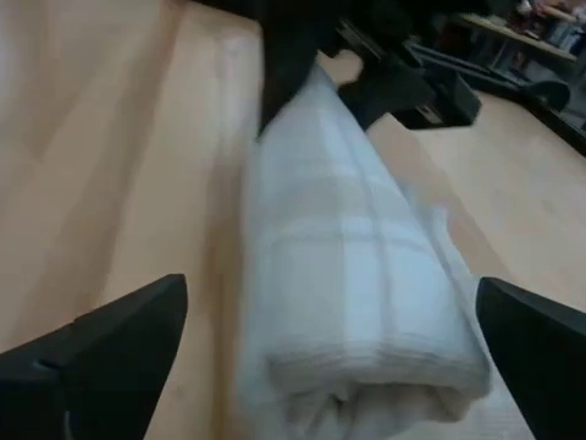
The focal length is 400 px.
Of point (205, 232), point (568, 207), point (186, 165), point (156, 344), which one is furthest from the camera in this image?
point (568, 207)

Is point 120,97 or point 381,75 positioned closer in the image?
point 381,75

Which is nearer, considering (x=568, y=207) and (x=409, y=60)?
(x=409, y=60)

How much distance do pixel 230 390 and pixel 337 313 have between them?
6.6cm

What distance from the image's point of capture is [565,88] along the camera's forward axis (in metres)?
0.64

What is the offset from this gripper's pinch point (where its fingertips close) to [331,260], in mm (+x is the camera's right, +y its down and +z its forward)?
(0, -8, 4)

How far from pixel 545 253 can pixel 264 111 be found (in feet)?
0.78

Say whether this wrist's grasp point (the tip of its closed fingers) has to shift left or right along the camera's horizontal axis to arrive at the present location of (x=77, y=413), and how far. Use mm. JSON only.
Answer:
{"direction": "left", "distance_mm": 45}

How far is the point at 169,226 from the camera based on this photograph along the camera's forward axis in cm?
19.4

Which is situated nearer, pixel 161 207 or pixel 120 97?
pixel 161 207

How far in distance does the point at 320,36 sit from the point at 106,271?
15.0cm

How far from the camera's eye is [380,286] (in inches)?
4.17

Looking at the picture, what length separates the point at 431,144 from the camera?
0.38 meters

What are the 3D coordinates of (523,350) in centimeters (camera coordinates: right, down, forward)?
(5.1, 2.9, 8.7)

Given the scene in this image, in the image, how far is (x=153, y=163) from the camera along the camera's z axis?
22.7cm

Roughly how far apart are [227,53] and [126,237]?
0.28 m

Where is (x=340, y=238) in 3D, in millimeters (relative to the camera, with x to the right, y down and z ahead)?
(14, 6, 118)

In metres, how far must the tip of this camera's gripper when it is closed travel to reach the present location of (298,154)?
0.07

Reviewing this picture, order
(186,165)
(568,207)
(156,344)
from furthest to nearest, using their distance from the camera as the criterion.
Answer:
(568,207), (186,165), (156,344)

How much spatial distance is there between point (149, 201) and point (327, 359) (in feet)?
0.47

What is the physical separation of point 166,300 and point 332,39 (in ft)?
0.60

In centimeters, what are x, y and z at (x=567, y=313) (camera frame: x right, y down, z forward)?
(5.7, 1.9, 8.1)

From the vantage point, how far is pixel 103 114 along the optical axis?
248 millimetres

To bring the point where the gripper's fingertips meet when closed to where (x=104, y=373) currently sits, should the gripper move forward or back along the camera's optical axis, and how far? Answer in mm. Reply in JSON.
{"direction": "back", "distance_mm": 40}

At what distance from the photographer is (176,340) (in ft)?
0.33

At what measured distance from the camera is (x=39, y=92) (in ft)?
0.80

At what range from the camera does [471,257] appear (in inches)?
10.15
